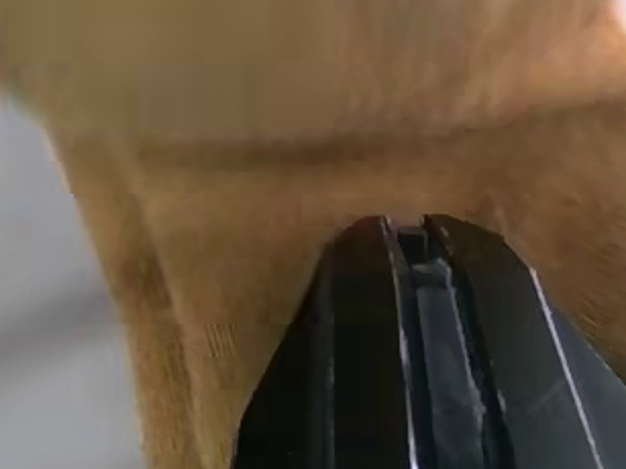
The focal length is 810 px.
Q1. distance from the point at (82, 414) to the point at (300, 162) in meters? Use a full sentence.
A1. The Euclidean distance from the point at (82, 414) to the point at (300, 162) measures 0.045 meters.

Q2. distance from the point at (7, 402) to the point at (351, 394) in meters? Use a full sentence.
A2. The Euclidean distance from the point at (7, 402) to the point at (351, 394) measures 0.066 meters.

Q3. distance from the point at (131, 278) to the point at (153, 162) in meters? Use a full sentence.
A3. The Euclidean distance from the point at (131, 278) to the point at (153, 162) measures 0.016 meters.

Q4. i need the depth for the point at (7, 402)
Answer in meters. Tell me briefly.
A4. The depth of the point at (7, 402) is 0.111 meters.

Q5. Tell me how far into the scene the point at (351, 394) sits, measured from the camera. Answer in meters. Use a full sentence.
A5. The photo places the point at (351, 394) at a depth of 0.064 meters.

